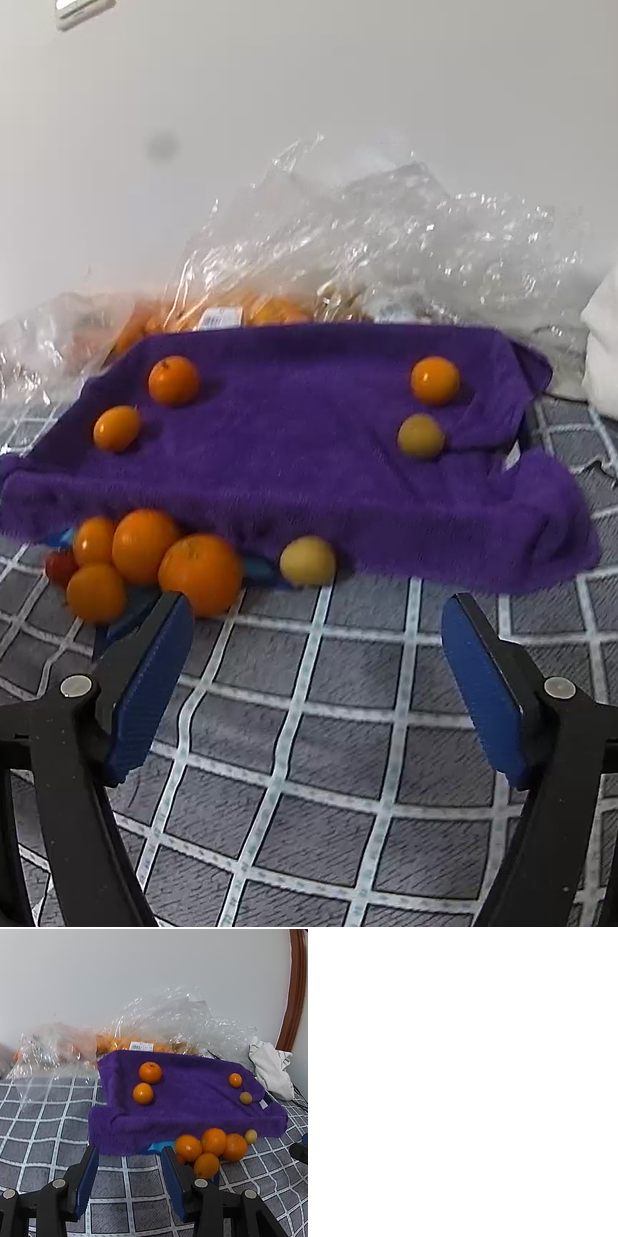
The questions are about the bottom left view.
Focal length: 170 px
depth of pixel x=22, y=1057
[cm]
26.1

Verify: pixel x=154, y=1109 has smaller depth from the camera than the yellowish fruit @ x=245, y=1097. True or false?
True.

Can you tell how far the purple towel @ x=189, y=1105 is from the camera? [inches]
11.5

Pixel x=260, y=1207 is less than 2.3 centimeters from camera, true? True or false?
False.

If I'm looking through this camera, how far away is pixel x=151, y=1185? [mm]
166

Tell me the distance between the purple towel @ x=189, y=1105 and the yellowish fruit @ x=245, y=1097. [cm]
13.3

